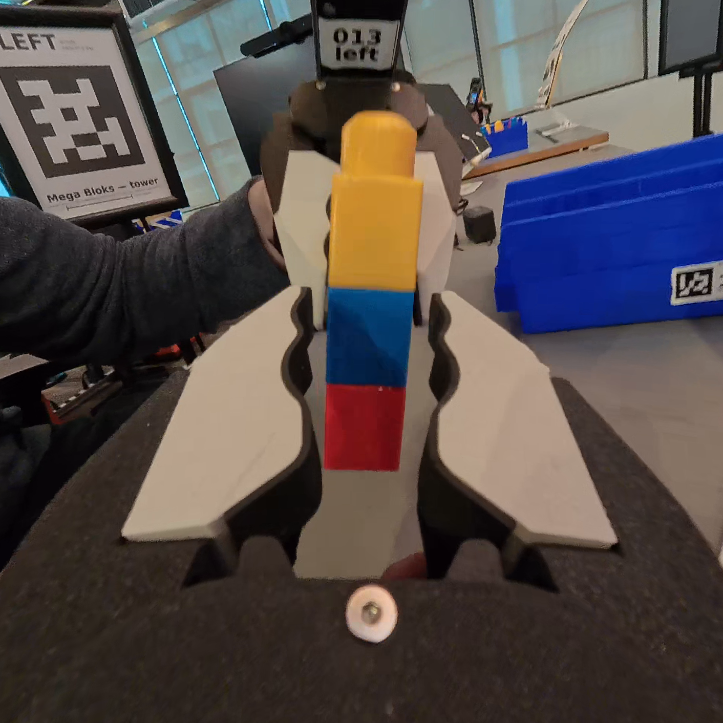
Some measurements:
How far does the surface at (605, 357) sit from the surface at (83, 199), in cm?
78.1 centimeters
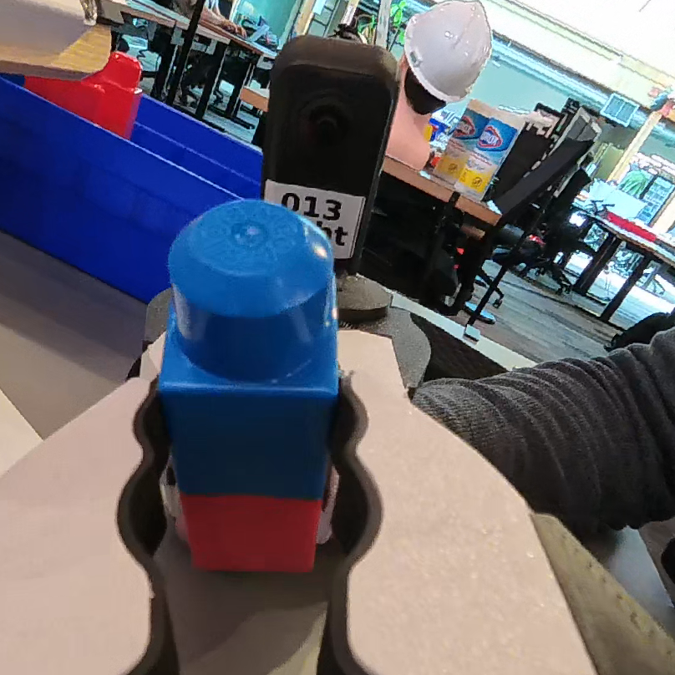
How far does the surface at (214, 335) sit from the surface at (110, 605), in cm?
4.8 centimeters
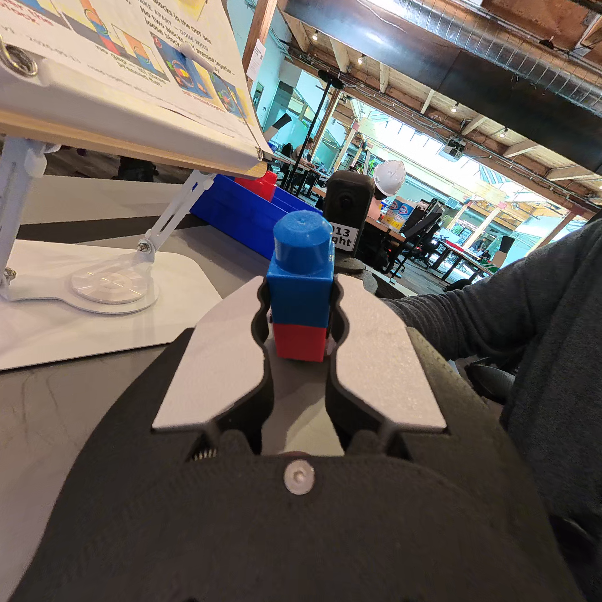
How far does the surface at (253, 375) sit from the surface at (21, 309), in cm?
24.4 centimeters
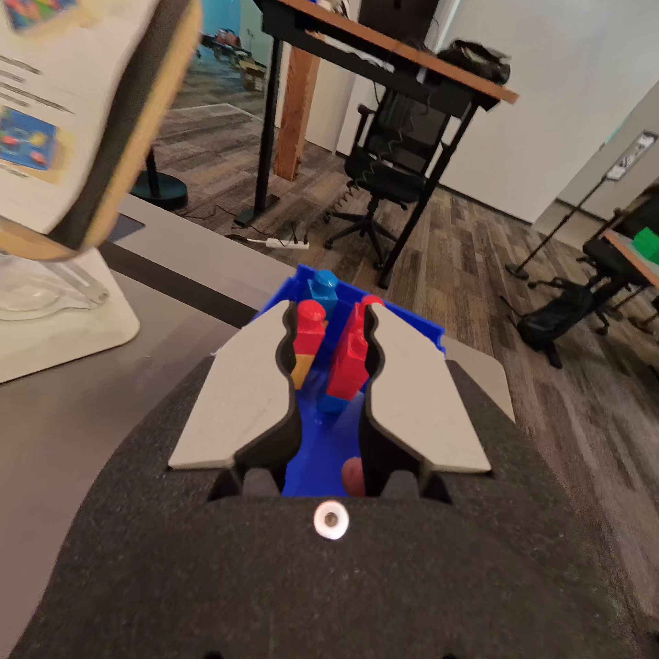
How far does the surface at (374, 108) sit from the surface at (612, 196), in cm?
360.1 centimeters
